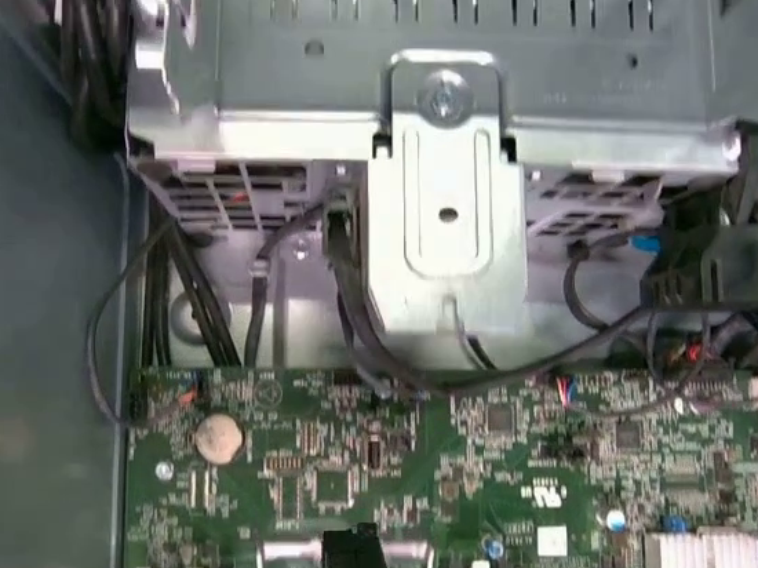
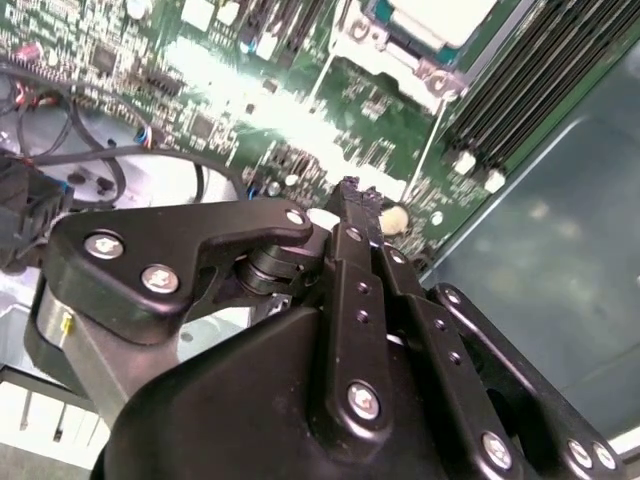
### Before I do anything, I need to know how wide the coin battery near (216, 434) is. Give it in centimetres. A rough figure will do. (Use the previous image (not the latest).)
Close to 2 centimeters.

